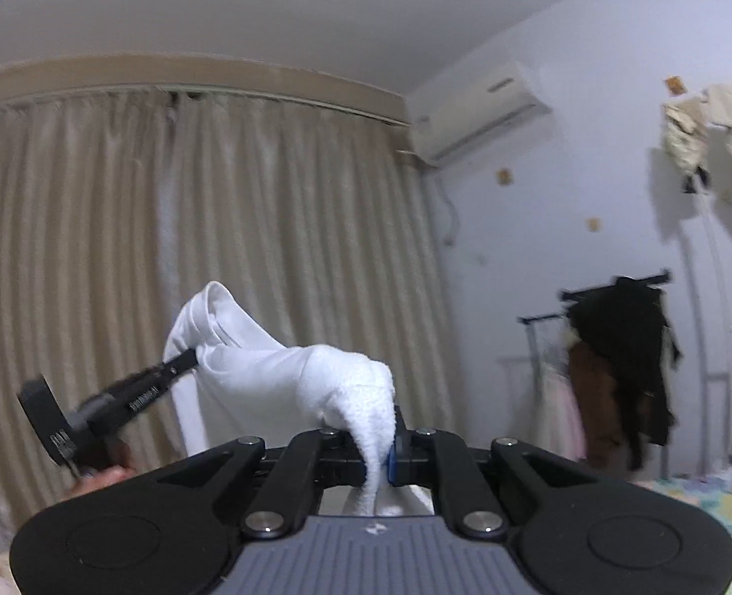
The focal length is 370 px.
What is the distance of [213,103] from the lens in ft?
4.568

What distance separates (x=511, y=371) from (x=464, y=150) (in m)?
1.196

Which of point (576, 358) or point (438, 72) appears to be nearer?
point (576, 358)

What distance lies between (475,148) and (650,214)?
0.967 m

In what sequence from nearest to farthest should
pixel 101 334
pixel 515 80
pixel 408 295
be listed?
pixel 101 334 < pixel 515 80 < pixel 408 295

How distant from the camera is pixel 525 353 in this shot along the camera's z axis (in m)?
1.687

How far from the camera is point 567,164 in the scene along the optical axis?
1.431 meters

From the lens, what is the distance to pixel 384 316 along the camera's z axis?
69.01 inches

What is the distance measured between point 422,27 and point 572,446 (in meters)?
1.996

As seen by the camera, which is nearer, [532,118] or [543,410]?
[543,410]

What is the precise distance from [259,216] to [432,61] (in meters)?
1.323

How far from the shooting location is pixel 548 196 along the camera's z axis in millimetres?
1529

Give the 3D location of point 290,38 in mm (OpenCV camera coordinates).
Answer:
(-368, -1253, 1458)

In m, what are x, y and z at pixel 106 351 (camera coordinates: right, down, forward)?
(-0.887, 0.165, 1.039)

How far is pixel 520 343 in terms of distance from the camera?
67.21 inches

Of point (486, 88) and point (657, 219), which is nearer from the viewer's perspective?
point (657, 219)

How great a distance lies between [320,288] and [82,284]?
955 millimetres

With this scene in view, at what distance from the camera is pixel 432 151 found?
1857mm

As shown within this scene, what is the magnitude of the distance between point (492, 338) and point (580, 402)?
0.705 meters

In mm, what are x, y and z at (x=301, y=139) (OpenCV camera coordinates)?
(-303, -746, 1627)

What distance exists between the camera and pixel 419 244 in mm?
1960

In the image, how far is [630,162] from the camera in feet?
3.932

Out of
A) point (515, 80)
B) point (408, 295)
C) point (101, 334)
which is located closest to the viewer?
point (101, 334)
